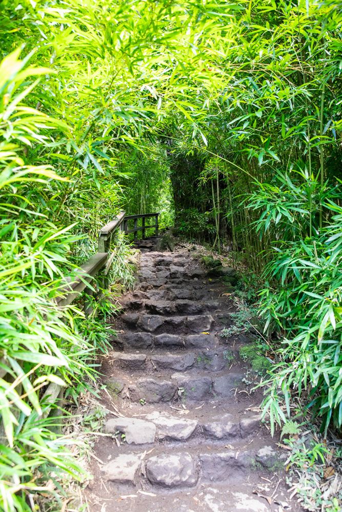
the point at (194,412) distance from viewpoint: 11.3 ft
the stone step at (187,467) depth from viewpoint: 9.5 ft
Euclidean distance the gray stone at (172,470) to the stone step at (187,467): 0.4 ft
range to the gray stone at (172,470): 9.3 ft
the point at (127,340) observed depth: 13.8 ft
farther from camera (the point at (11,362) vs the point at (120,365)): the point at (120,365)
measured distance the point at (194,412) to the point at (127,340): 3.6 ft
